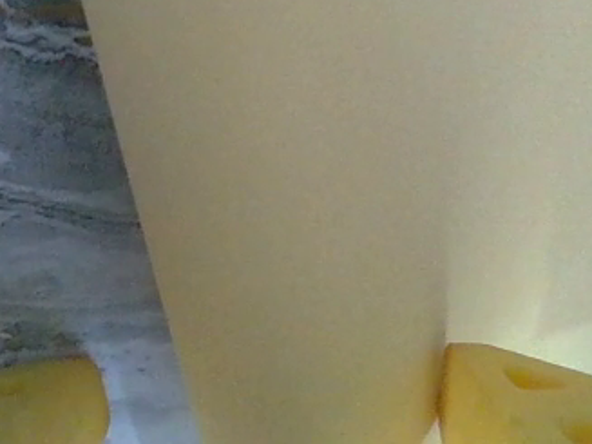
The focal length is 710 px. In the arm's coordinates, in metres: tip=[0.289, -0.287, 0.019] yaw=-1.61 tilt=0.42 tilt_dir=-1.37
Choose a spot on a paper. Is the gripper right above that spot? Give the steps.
Paper: pixel (384, 46)
Where the gripper would land: (257, 386)
Error right in the picture ≈ 0.014 m
Error up in the picture ≈ 0.045 m
Picture right, in the arm's axes = (cos(yaw), sin(yaw)) = (cos(-1.61), sin(-1.61)) = (-0.039, -0.999)
Picture up, in the arm's axes = (-sin(yaw), cos(yaw)) = (0.999, -0.039)
Move = error right * picture right + error up * picture up = 0.014 * (-0.039, -0.999) + 0.045 * (0.999, -0.039) = (0.044, -0.016) m
New position = tip + move = (0.289, -0.287) + (0.044, -0.016) = (0.333, -0.303) m
Length of the move = sqrt(0.044^2 + (-0.016)^2) = 0.047 m
Lined up (within 0.02 m)? 0.047 >= 0.02, so no
